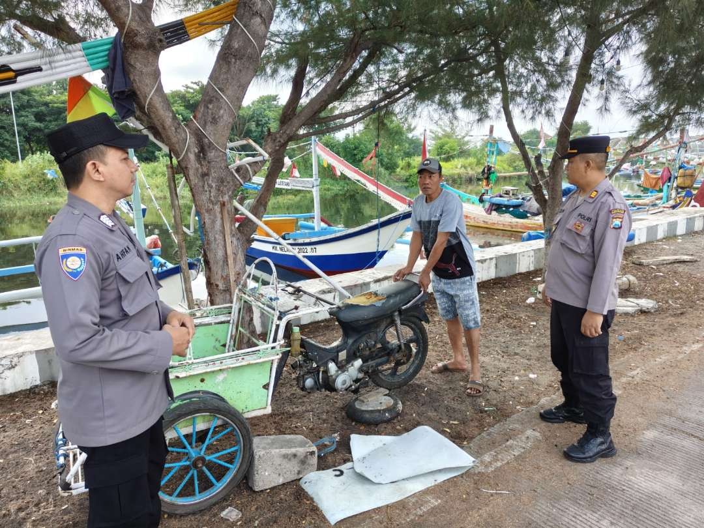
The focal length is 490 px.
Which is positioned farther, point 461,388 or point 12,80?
point 461,388

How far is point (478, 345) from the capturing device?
3996 millimetres

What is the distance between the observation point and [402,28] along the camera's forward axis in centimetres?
394

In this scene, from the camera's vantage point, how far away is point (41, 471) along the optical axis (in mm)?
2686

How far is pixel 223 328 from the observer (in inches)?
124

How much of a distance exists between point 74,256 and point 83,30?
2.60m

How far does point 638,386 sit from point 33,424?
13.8 feet

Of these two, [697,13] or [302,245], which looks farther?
[302,245]

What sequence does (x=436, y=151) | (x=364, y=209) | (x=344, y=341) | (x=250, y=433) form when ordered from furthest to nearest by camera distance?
(x=436, y=151) → (x=364, y=209) → (x=344, y=341) → (x=250, y=433)

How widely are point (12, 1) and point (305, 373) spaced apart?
2.69m

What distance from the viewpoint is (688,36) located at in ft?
13.4

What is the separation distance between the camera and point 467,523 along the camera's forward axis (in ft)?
7.47

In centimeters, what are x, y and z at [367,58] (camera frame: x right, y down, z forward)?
(14, -184, 436)

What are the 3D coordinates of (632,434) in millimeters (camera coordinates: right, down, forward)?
(1733, 1053, 2998)

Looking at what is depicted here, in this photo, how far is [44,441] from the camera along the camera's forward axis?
297cm

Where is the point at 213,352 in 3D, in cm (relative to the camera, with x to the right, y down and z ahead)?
(-90, 58, 317)

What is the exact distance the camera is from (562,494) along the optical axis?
8.13 ft

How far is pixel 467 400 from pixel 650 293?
3.83 m

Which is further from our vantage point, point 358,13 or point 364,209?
point 364,209

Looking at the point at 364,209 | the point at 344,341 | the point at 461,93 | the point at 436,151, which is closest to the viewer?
the point at 344,341

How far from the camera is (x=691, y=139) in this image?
13.8 metres

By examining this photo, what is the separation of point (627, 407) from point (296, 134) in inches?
126

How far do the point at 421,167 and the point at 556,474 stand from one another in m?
2.11
